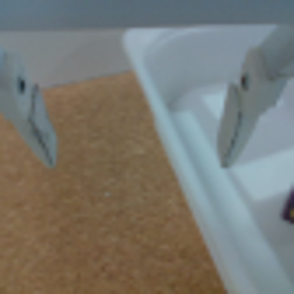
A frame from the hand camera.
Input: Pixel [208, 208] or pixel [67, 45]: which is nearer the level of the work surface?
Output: pixel [67, 45]
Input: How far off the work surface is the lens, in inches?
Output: 13 inches
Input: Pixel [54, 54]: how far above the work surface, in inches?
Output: 2 inches
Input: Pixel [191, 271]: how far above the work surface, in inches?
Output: 0 inches
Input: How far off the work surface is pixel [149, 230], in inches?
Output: 0 inches
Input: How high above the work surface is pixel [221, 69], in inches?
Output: 1 inch
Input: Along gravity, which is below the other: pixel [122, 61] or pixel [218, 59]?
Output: pixel [122, 61]
